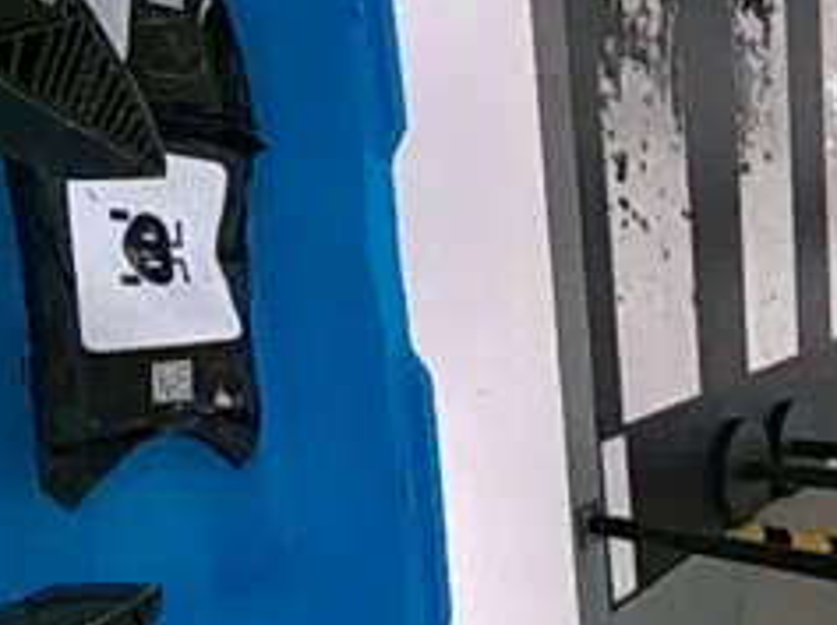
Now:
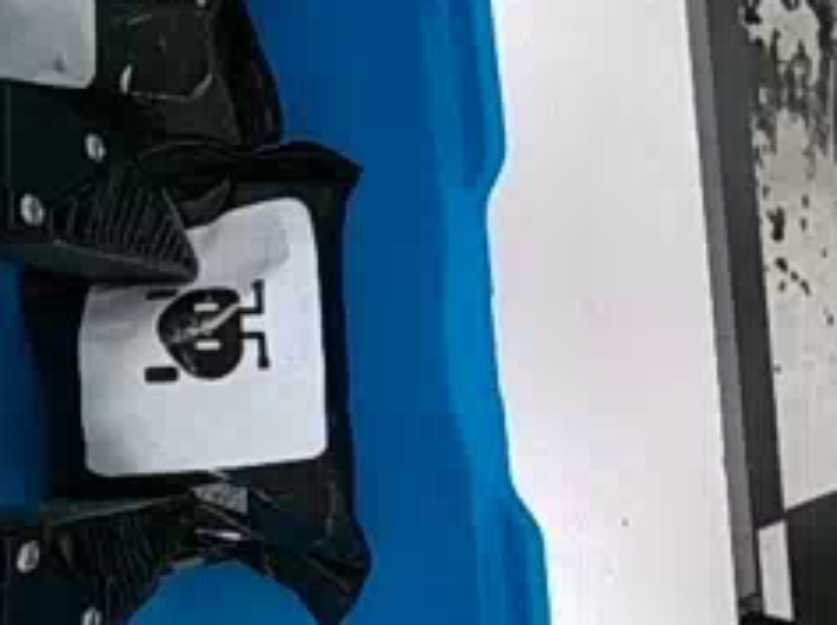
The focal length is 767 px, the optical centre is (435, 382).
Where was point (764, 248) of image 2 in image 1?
[609, 188]
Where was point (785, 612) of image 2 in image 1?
[625, 512]
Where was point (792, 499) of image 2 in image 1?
[632, 414]
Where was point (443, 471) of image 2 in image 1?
[366, 335]
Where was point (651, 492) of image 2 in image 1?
[502, 371]
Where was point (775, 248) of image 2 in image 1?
[618, 189]
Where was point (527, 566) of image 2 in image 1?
[422, 393]
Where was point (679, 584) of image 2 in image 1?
[523, 439]
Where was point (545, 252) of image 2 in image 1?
[425, 191]
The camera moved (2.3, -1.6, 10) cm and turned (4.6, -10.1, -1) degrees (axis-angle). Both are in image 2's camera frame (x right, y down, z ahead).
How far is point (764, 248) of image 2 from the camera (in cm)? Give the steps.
Same point in image 1: (609, 188)
Lens distortion: small
Without the rotation = (609, 188) rotated by (-4.6, 10.1, 1) degrees = (757, 248)
Parallax in x = 757 − 764 = -7 px, too small to triangulate
Depth ≈ 166.4 cm
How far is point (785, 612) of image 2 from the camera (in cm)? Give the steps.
Same point in image 1: (625, 512)
Lens distortion: small
Without the rotation = (625, 512) rotated by (-4.6, 10.1, 1) degrees = (779, 592)
Parallax in y = 592 − 612 = -20 px
Pixels from centre = 592 − 382 = 210 px
Depth = (focal length × move down − pixels from centre × move ahead) / parallax = (767 × (-1.6) − 210 × 10) / (-20) = (-1227.2 − 2100) / (-20) = -3327.2 / (-20) = 166.4 cm
